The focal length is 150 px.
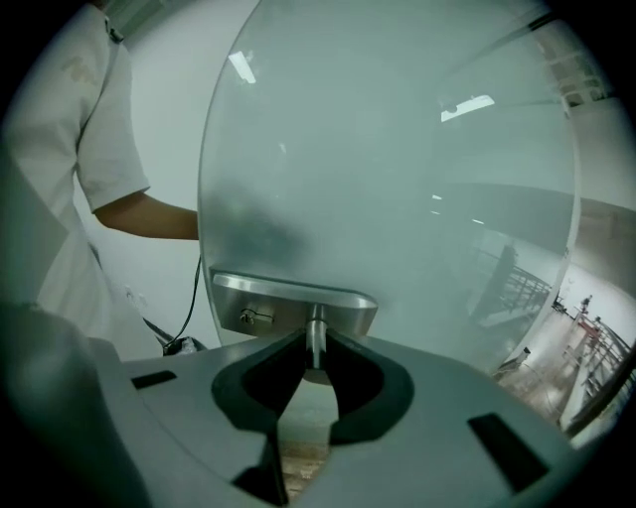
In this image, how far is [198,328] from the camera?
0.593 meters
